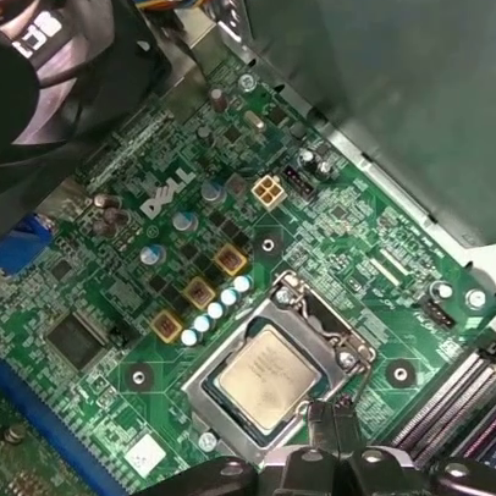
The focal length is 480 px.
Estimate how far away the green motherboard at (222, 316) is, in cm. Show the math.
Real size ≈ 16.0 cm
Opposite edges: (92, 453), (362, 172)
Apparent size = sqrt((362 - 92)^2 + (453 - 172)^2) = 390 px
Depth = focal length * real size / apparent size = 480 * 16.0 / 390 = 19.7 cm
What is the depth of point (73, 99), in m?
0.149
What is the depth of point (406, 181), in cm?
20.3
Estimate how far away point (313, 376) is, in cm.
19.2
